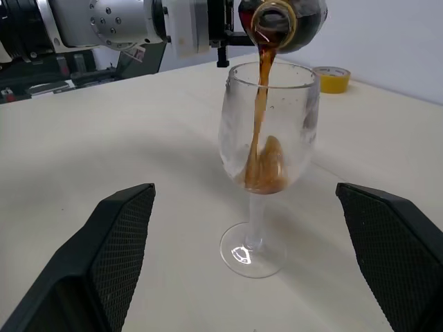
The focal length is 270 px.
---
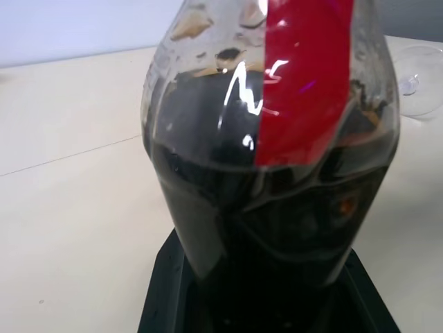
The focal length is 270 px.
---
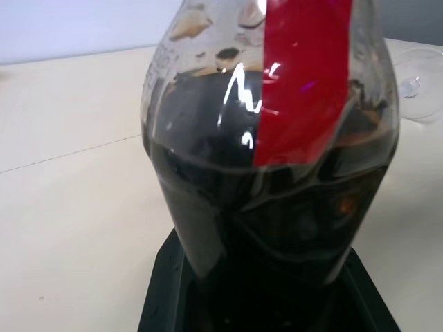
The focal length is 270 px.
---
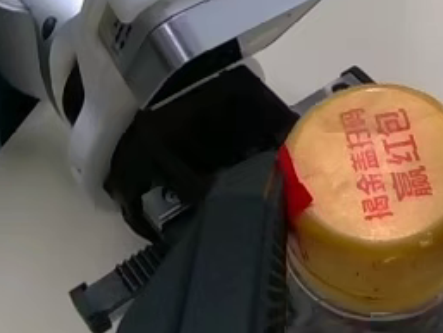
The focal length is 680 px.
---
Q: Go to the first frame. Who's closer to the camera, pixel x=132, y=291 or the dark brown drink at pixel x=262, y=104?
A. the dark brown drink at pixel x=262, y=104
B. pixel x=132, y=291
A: B.
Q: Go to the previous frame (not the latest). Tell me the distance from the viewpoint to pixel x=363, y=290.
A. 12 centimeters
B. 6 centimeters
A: B.
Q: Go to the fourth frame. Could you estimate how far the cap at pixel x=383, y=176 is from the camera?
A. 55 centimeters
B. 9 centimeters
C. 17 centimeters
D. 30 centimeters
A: B.
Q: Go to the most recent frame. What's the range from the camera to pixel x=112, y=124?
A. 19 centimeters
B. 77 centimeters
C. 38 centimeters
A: A.
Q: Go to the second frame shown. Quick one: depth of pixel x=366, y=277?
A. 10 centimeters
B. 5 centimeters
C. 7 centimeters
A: C.
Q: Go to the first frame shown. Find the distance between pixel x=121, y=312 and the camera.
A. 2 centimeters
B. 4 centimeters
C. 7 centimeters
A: C.
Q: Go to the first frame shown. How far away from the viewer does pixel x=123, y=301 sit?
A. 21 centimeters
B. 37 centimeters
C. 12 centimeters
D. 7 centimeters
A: D.
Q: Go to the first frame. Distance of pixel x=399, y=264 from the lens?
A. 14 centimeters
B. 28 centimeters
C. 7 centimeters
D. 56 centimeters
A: C.
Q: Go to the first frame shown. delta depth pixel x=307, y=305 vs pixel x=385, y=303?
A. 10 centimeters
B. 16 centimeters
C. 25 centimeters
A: B.
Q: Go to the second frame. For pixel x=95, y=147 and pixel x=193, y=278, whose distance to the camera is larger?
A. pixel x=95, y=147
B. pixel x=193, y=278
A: A.
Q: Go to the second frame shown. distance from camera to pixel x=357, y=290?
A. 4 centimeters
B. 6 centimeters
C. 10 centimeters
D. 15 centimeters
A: B.
